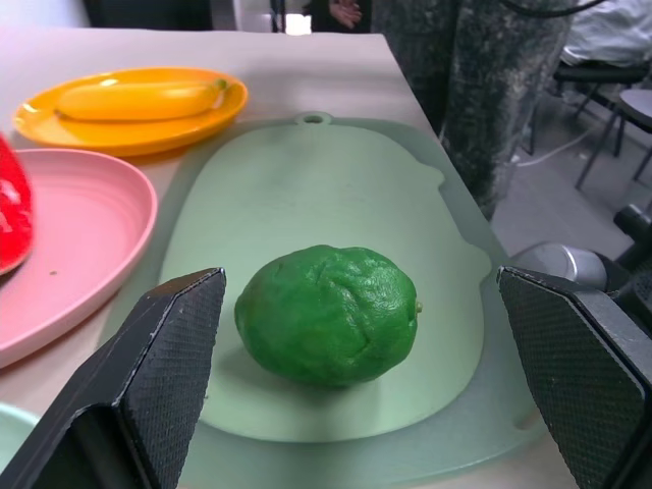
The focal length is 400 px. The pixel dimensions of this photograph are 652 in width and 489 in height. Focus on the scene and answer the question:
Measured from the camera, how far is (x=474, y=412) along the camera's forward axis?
0.159m

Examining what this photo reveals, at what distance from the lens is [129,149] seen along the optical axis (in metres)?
0.302

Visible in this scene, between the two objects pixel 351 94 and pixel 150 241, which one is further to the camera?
pixel 351 94

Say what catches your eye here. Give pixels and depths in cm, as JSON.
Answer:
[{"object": "fruit", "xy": [327, 314], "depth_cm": 13.4}]

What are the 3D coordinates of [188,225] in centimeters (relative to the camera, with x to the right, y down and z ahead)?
(-8.4, -1.4, 24.7)

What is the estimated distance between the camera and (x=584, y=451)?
70 millimetres

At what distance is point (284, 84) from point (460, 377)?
39.2 centimetres

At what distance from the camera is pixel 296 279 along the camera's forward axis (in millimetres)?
141

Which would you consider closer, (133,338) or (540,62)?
(133,338)

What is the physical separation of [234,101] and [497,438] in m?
0.342

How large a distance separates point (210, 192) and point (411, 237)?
0.140m

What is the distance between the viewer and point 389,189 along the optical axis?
285 millimetres

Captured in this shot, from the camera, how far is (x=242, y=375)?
0.166 metres

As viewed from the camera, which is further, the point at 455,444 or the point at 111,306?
the point at 111,306

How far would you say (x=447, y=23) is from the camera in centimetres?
71.7

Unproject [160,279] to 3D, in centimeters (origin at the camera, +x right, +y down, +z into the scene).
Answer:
(-8.7, 1.7, 21.0)

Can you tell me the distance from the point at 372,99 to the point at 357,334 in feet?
1.146

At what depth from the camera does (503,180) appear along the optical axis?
2.852 ft
